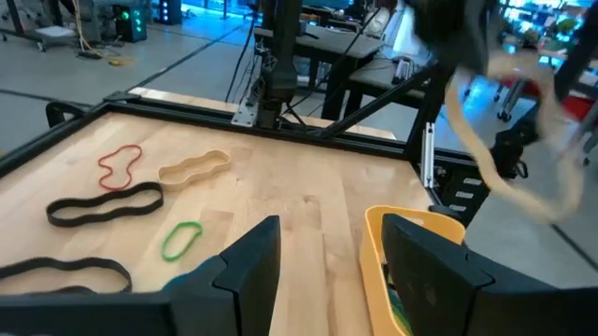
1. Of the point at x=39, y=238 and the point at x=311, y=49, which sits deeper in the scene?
the point at x=311, y=49
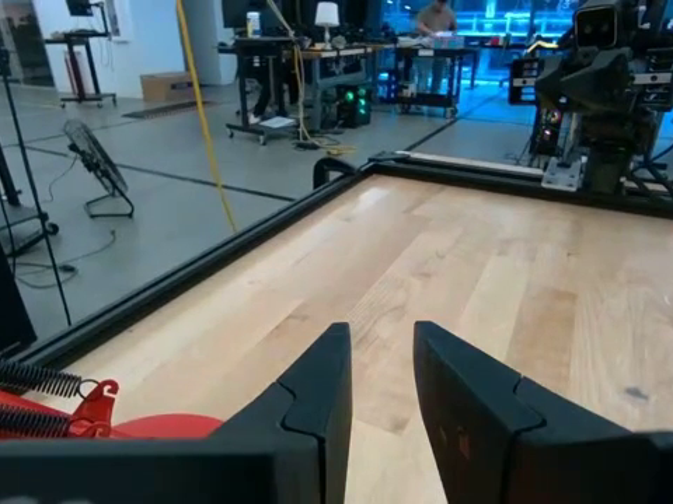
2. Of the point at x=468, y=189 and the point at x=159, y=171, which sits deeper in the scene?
the point at x=159, y=171
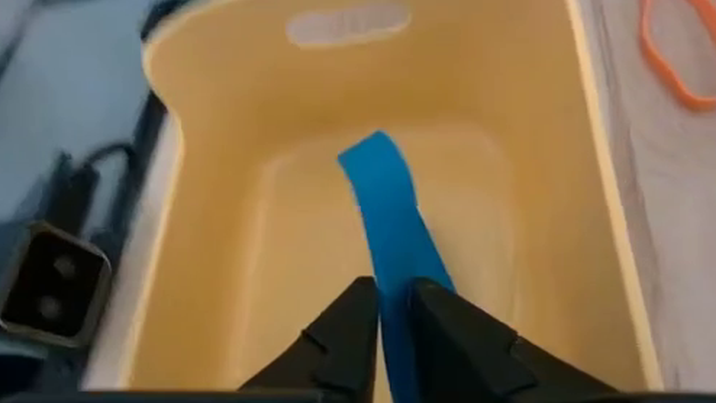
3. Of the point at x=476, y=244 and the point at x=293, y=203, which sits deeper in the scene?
the point at x=293, y=203
